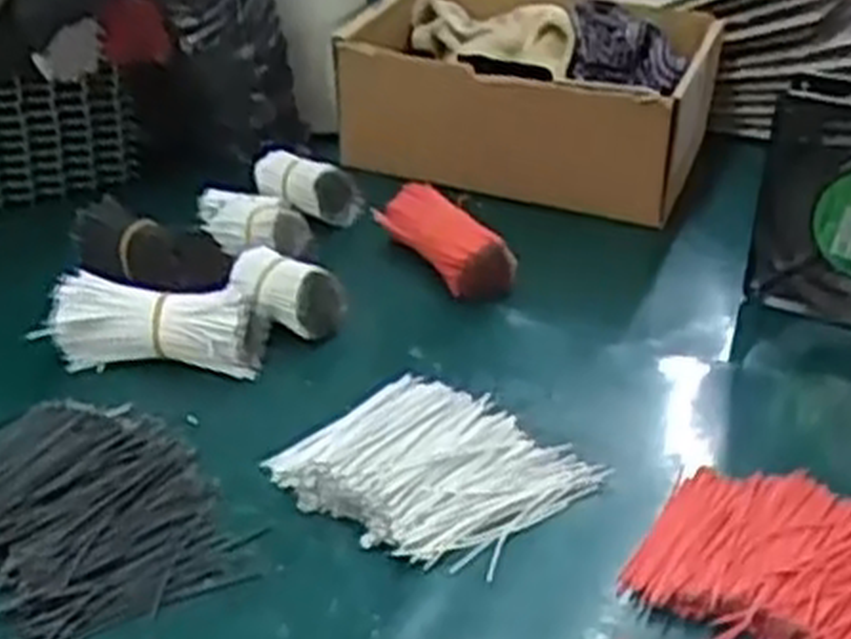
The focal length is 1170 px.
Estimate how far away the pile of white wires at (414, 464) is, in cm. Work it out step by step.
Opposite edges: (263, 462), (608, 473)
Real size ~ 14.3 cm
Size in pixels = sqrt((608 - 263)**2 + (473 - 462)**2) = 345 px
Distance from the camera = focal length * real size / size in pixels = 1170 * 14.3 / 345 = 48.5 cm
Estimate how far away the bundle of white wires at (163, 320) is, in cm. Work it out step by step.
Opposite edges: (27, 335), (262, 361)
Real size ~ 10.9 cm
Size in pixels = sqrt((262 - 27)**2 + (361 - 335)**2) = 236 px
Distance from the camera = focal length * real size / size in pixels = 1170 * 10.9 / 236 = 54.0 cm
